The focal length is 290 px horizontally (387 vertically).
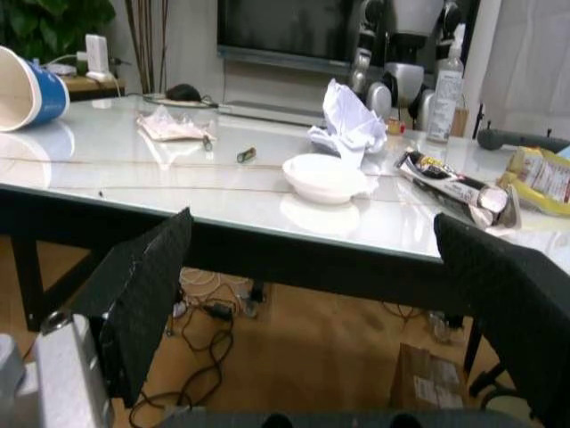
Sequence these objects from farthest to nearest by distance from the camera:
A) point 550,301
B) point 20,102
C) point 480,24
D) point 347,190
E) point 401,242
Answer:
point 480,24 → point 20,102 → point 347,190 → point 401,242 → point 550,301

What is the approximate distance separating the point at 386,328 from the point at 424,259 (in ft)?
4.474

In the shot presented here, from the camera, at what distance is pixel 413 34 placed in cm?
102.3

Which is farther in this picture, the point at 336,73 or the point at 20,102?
the point at 336,73

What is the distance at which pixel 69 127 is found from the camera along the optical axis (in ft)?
1.472

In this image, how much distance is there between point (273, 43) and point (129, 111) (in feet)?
6.279

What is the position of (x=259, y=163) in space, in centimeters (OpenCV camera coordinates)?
(-3.0, -5.6, 39.6)

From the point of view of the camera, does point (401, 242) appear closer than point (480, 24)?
Yes

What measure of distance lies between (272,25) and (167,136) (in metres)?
2.108

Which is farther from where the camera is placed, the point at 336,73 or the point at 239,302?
the point at 336,73

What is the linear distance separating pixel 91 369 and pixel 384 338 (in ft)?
4.953

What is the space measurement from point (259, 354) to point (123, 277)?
1.244m

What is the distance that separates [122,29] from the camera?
2.518 m

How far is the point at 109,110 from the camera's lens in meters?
0.617

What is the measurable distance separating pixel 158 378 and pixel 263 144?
92.4 centimetres

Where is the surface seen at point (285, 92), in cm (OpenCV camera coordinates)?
(3.1, -82.6, 252.4)

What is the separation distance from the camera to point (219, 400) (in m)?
1.050

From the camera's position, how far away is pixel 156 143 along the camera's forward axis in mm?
426

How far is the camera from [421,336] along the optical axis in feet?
4.754

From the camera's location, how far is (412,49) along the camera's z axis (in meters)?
1.063

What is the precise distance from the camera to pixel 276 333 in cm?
136.0

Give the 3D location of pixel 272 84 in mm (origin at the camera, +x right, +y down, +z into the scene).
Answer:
(-86, -877, 2518)

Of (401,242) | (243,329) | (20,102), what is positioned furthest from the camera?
(243,329)
